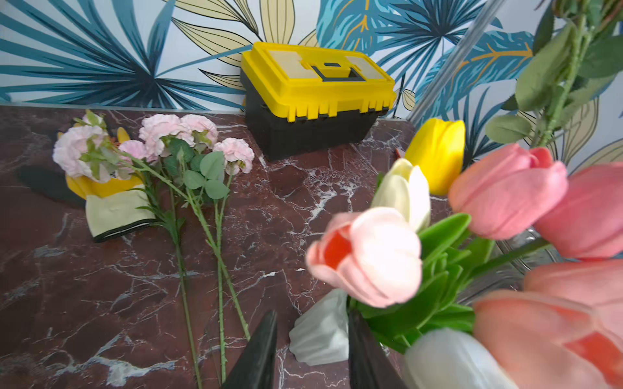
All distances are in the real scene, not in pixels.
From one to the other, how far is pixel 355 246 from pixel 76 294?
1.272ft

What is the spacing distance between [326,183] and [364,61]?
32.2 cm

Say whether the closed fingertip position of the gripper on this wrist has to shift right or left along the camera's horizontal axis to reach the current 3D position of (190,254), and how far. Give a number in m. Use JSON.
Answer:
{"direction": "left", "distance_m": 0.190}

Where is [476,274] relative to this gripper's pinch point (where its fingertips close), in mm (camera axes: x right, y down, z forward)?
(107, -2, 45)

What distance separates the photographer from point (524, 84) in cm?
21.9

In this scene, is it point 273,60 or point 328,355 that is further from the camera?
point 273,60

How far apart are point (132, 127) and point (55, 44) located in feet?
0.52

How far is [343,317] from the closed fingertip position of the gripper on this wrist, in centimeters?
12.5

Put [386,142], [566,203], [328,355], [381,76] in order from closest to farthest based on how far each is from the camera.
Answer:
[566,203] < [328,355] < [381,76] < [386,142]

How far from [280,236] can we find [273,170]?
6.16 inches

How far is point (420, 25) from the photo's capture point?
0.63 metres

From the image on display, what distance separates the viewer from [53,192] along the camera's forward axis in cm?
32.3

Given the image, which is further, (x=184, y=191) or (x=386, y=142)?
(x=386, y=142)

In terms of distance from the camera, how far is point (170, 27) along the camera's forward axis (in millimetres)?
422

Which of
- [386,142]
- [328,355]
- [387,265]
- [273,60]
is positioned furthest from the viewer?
[386,142]

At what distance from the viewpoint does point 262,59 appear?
0.41 m

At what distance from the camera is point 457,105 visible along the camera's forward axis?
30.75 inches

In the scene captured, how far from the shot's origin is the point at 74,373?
23.8 cm

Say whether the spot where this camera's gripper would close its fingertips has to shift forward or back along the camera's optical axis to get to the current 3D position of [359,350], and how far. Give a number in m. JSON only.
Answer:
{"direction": "back", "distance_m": 0.024}

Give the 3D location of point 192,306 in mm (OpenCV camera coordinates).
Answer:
(-166, 148, 304)

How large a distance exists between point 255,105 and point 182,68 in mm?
187

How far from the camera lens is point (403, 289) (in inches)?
2.82

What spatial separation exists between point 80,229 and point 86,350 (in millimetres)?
157

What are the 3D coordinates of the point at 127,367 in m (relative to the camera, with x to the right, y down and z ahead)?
(-0.214, 0.190, 0.253)

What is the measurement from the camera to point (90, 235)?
31.5cm

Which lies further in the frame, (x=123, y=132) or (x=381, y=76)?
(x=381, y=76)

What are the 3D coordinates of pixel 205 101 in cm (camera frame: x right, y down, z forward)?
(-26.8, -21.9, 55.1)
